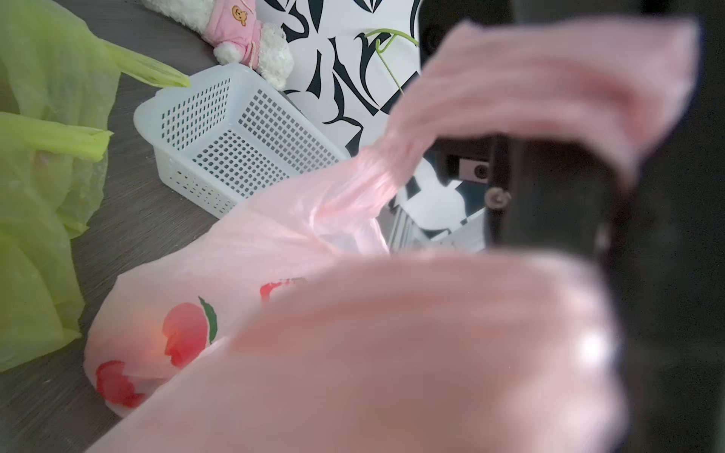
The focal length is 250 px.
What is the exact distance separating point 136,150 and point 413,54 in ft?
1.989

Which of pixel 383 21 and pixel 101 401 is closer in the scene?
pixel 101 401

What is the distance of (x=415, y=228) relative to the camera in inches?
34.40

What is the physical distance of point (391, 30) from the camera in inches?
24.84

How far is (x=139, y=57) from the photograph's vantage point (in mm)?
258

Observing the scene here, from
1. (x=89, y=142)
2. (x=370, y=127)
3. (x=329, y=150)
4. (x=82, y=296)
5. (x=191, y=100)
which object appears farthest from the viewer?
(x=370, y=127)

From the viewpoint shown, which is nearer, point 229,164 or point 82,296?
point 82,296

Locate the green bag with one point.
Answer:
(47, 176)

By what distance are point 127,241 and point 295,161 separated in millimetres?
314

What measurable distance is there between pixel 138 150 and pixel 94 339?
26.1 cm

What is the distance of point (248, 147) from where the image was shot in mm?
506

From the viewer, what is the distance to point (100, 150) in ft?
0.699

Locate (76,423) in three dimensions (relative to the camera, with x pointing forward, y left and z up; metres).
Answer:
(0.219, 0.252, -0.166)

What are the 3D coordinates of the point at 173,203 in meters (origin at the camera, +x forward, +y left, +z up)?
(0.358, 0.277, 0.019)

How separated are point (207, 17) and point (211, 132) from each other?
10.64 inches

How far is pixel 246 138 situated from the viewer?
0.512 m

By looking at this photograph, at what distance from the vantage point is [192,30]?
1.784ft

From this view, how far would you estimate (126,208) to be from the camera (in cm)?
31.5
